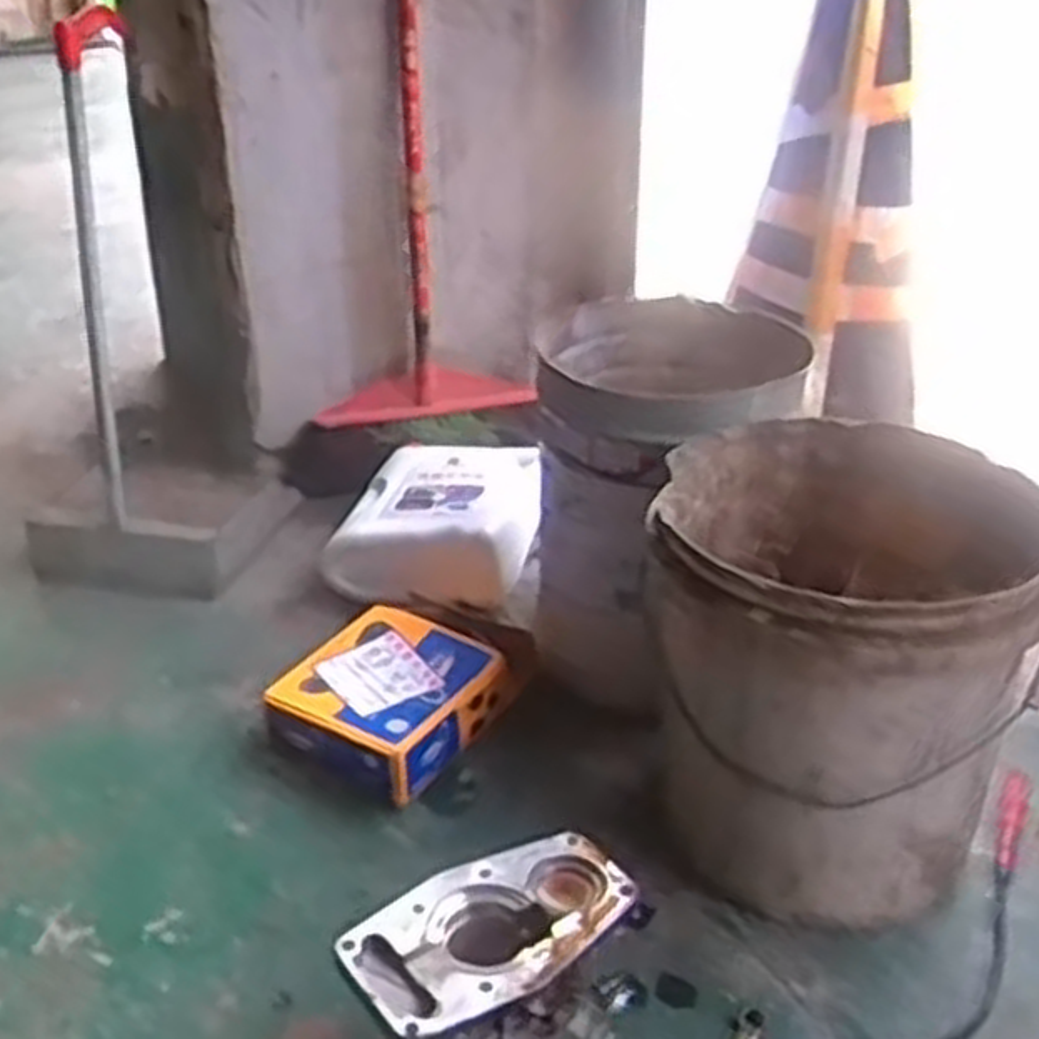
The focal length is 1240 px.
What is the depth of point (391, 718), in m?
1.175
